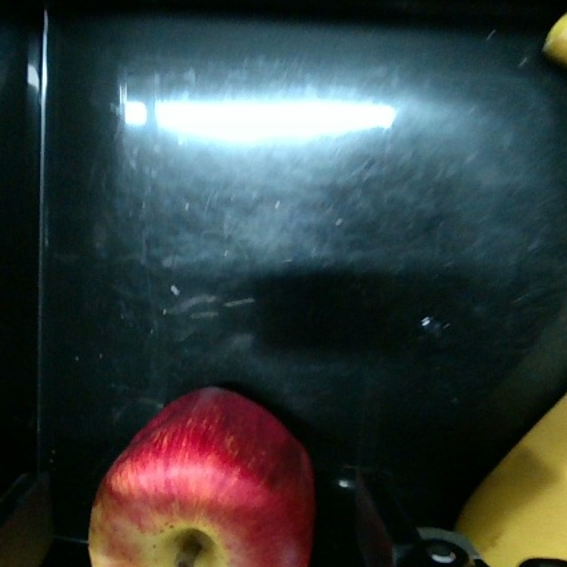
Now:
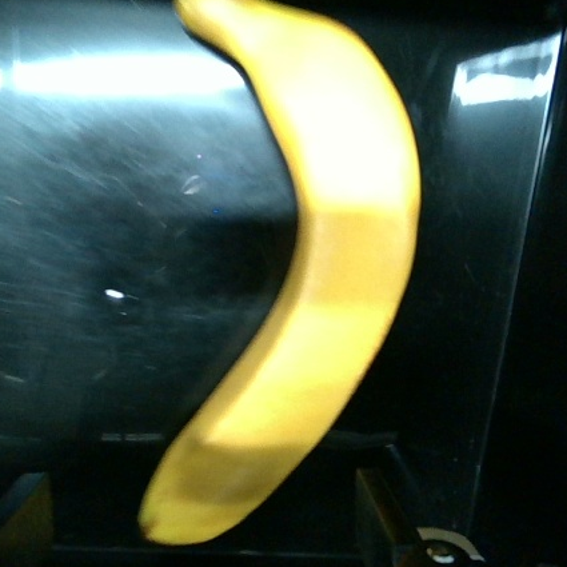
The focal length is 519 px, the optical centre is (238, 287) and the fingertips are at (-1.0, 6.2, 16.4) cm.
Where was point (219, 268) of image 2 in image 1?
[541, 302]
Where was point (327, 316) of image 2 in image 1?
out of view
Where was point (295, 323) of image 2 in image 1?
out of view
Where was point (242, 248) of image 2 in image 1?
out of view
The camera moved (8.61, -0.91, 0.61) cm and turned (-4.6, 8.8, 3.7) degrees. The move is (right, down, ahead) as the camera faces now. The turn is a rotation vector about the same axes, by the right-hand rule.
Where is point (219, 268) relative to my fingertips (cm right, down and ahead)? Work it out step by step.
In image 1: (541, 302)
Lens distortion: small
Without the rotation = (541, 302) rotated by (4.6, -8.8, -3.7) degrees = (442, 245)
Parallax in x = 442 − 219 = 223 px
Pixels from centre = 442 − 238 = 204 px
Depth = (focal length × move right − pixels from centre × move ahead) / parallax = (519 × 8.61 − 204 × 0.61) / 223 = (4468.59 − 124.44) / 223 = 4344.15 / 223 = 19.5 cm
Right of the camera = (x − centre x) × depth / focal length = (219 − 238) × 19.5 / 519 = -0.7 cm
Down from the camera = (y − centre y) × depth / focal length = (268 − 287) × 19.5 / 519 = -0.7 cm
Offset = (right, down, depth) − fingertips = (-0.7, -0.7, 19.5) − (-1.0, 6.2, 16.4) = (0.3, -6.9, 3.1) cm
Is that point where the fingertips would close? no
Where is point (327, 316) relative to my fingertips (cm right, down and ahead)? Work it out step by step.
In image 1: out of view, so can't triangulate
Depth ≈ 15.9 cm
Right of the camera = (x − centre x) × depth / focal length = (327 − 238) × 15.9 / 519 = 2.7 cm
Down from the camera = (y − centre y) × depth / focal length = (316 − 287) × 15.9 / 519 = 0.9 cm
Offset = (right, down, depth) − fingertips = (2.7, 0.9, 15.9) − (-1.0, 6.2, 16.4) = (3.7, -5.3, -0.5) cm
Is that point where the fingertips would close? no
